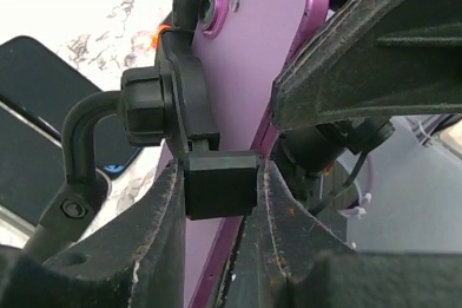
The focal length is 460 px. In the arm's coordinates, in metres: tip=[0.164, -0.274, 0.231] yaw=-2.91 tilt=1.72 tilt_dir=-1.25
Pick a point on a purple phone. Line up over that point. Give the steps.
Purple phone: at (263, 4)
Spot straight below the gripper: (224, 171)
Gap right in the image ~ -0.014 m (measured in the arm's xy plane; from this camera angle, the point appears right of the landing spot)
Gap up in the image ~ 0.030 m
Image right, in the arm's axes = (cos(yaw), sin(yaw)) = (cos(-2.91), sin(-2.91)) = (-0.973, -0.230)
Image up, in the arm's axes = (-sin(yaw), cos(yaw)) = (0.230, -0.973)
Move = gap right * image right + gap up * image up = -0.014 * (-0.973, -0.230) + 0.030 * (0.230, -0.973) = (0.021, -0.026) m
New position = tip + move = (0.164, -0.274) + (0.021, -0.026) = (0.185, -0.300) m
Distance to move = sqrt(0.021**2 + (-0.026)**2) = 0.033 m
Lined up before moving (within 0.02 m)? 0.033 >= 0.02, so no
